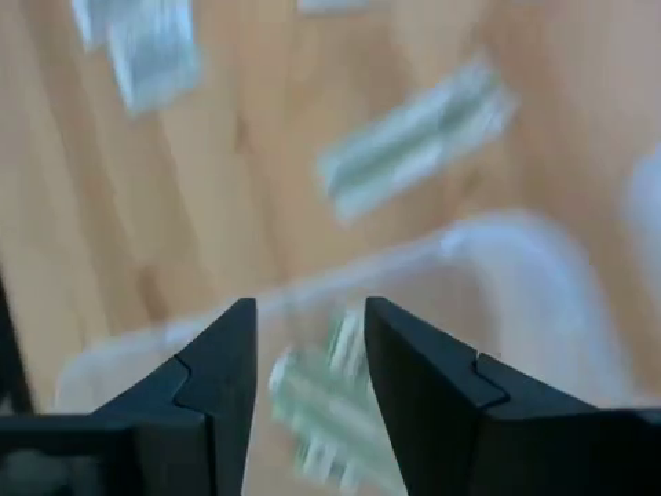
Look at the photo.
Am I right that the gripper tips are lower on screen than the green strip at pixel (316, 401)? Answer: no
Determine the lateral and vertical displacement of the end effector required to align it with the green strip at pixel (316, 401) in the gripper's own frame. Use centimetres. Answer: 0.8 to the right; 9.6 down
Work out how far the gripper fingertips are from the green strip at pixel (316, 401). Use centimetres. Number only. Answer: 13.0
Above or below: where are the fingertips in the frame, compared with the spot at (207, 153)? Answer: below
